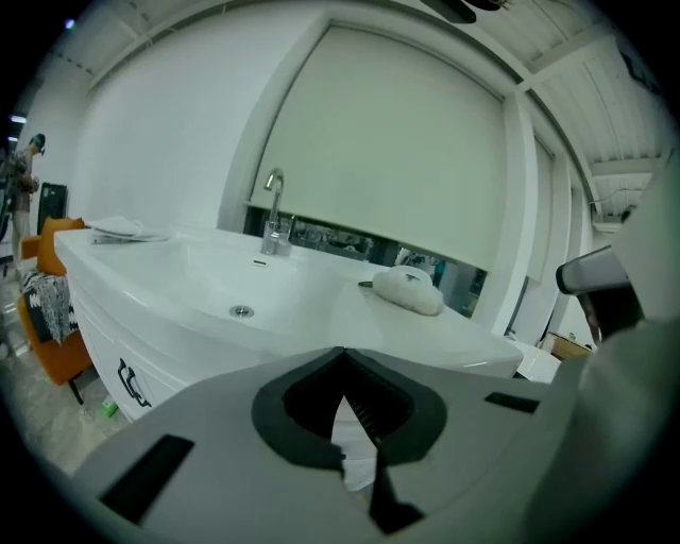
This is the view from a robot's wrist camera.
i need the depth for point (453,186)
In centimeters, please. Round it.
~73 cm
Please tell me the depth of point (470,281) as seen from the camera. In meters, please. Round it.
~1.18 m
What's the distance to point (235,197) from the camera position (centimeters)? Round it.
~59 cm
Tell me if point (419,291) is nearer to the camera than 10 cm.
no
